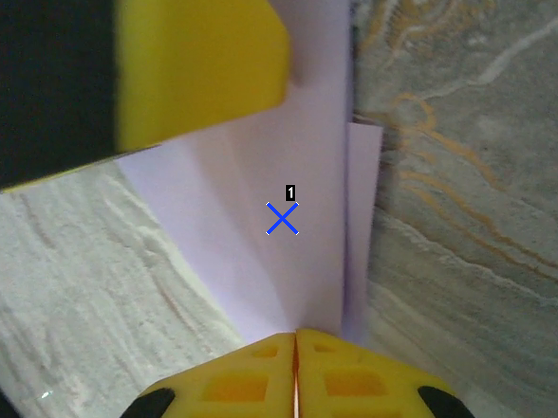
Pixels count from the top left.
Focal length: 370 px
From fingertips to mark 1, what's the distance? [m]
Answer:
roughly 0.033 meters
